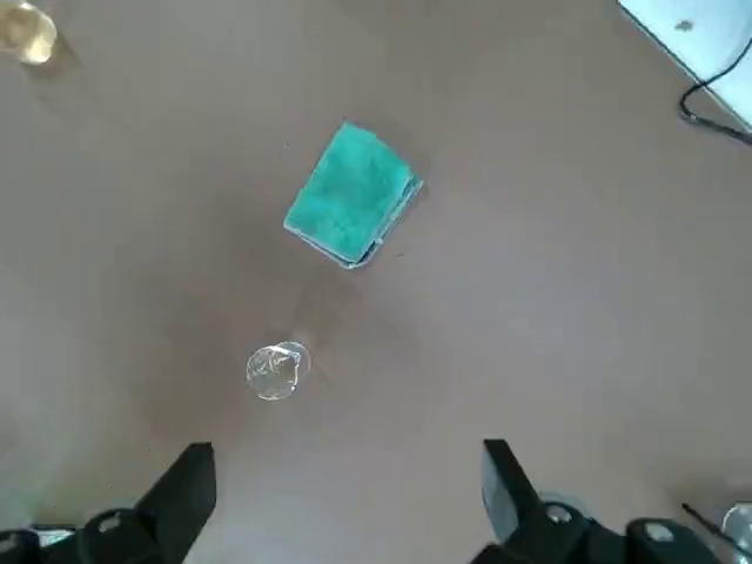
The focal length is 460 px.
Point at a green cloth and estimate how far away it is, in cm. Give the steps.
Position in the image: (358, 188)
Endpoints: (319, 250), (387, 145)
Size in pixels = √((387 − 319)² + (250 − 145)²) = 125 px
Real size ≈ 14.8 cm
Distance from the camera = focal length × real size / size in pixels = 460 × 14.8 / 125 = 54.5 cm
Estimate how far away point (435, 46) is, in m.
0.544
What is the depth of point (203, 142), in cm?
58.1
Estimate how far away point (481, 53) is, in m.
0.537
